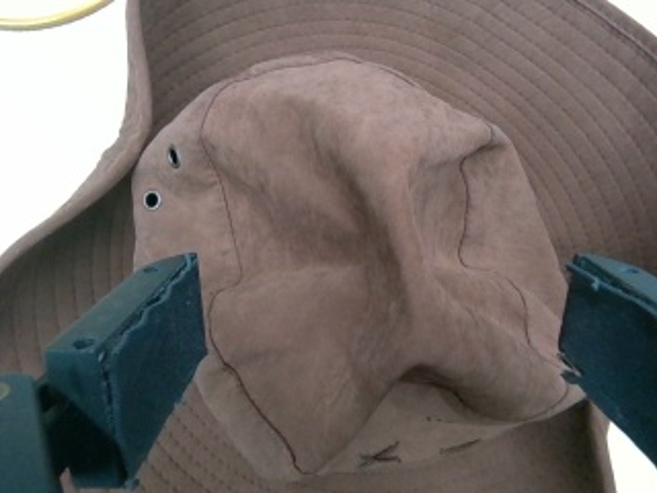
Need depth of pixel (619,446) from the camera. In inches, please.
9.1
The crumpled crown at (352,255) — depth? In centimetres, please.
13.4
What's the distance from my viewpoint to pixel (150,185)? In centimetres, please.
17.2
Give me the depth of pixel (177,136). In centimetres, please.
15.5
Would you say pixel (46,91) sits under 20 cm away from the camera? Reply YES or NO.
NO
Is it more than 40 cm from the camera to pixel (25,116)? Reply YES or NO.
NO
